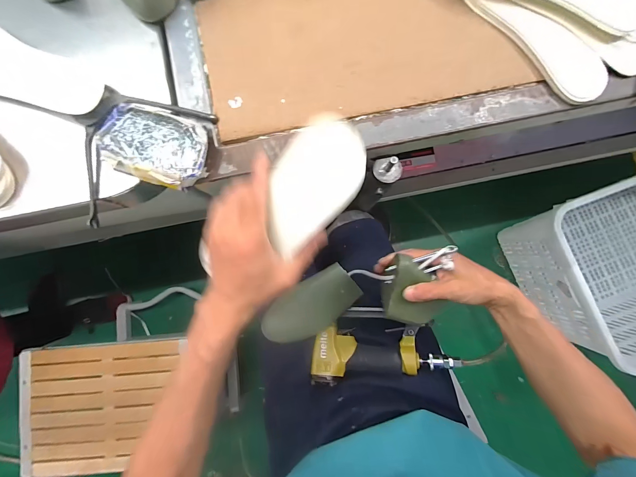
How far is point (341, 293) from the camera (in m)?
0.402
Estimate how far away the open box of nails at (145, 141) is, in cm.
34.4
